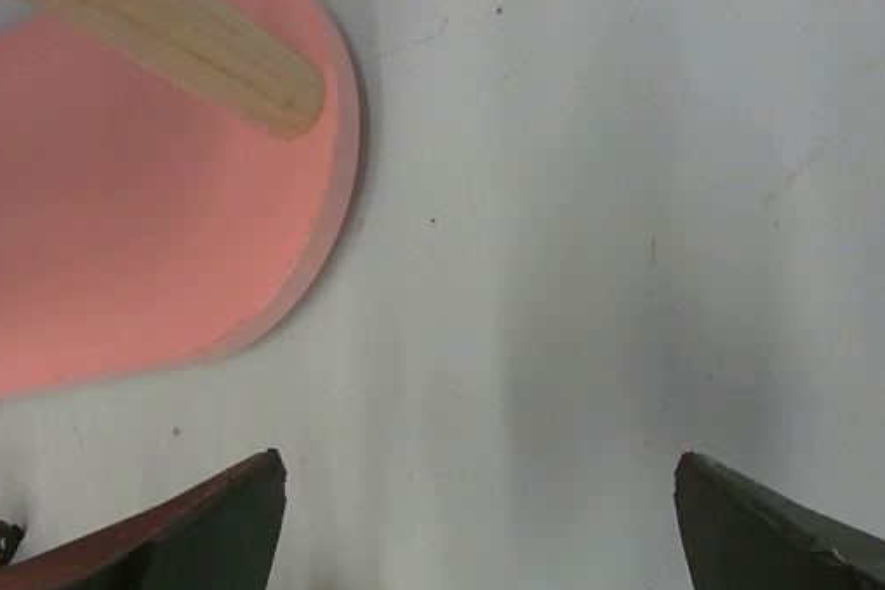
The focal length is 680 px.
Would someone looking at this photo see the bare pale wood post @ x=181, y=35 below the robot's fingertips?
No.
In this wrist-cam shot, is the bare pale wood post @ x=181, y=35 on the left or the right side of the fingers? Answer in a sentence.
To grasp the bare pale wood post @ x=181, y=35, the jaws have to slide left.
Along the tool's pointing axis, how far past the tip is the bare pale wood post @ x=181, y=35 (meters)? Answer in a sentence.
The forward distance from the fingertips along the gripper's pointing direction to the bare pale wood post @ x=181, y=35 is 0.123 meters.
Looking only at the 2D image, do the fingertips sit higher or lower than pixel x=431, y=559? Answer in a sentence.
The fingertips are higher in the 2D image.
